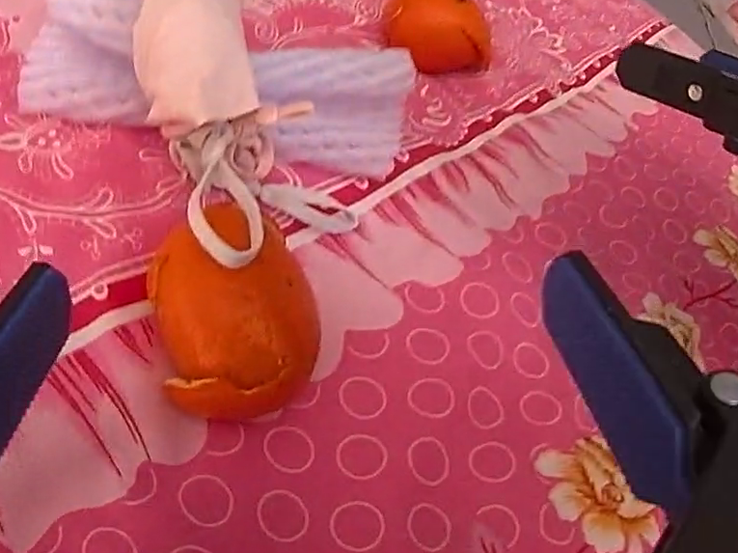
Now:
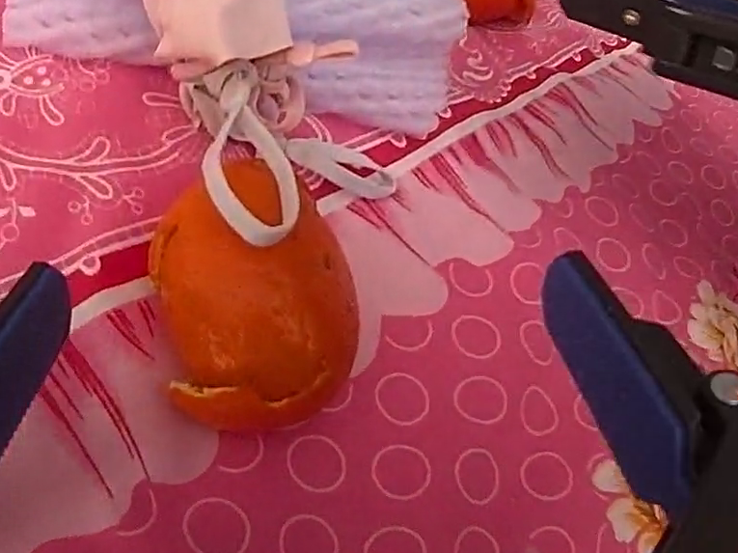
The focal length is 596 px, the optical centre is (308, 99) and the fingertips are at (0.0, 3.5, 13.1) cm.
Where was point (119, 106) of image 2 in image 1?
[119, 162]
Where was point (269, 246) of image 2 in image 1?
[239, 267]
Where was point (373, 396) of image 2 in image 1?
[337, 395]
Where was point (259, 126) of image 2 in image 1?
[232, 175]
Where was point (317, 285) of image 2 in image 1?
[281, 299]
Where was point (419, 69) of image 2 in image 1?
[374, 121]
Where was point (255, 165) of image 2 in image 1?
[229, 205]
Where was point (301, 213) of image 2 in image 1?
[265, 240]
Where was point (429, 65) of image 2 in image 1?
[384, 117]
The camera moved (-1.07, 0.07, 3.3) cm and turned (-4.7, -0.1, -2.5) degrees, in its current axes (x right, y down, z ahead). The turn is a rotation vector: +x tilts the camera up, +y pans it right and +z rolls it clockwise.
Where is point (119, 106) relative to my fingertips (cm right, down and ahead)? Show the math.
Same point in image 1: (119, 162)
Lens distortion: small
Without the rotation = (119, 162) rotated by (4.7, 0.1, 2.5) degrees = (120, 105)
Shift in x = 120 - 119 = 1 px, too small to triangulate
Depth ≈ 17.2 cm
Right of the camera ≈ -5.7 cm
Down from the camera ≈ 0.2 cm
From the fingertips = (right, down, depth) - fingertips = (-5.7, 0.2, 17.2) - (0.0, 3.5, 13.1) = (-5.7, -3.3, 4.1) cm
Would the fingertips close on that exact spot? no
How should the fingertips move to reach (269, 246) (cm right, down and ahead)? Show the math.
Same point in image 1: (239, 267)
Lens distortion: too large to triangulate
Depth ≈ 12.1 cm
Right of the camera = (x - centre x) * depth / focal length = (269 - 308) * 12.1 / 596 = -0.8 cm
Down from the camera = (y - centre y) * depth / focal length = (246 - 99) * 12.1 / 596 = 3.0 cm
From the fingertips = (right, down, depth) - fingertips = (-0.8, 3.0, 12.1) - (0.0, 3.5, 13.1) = (-0.8, -0.5, -1.0) cm
Would the fingertips close on that exact spot? yes
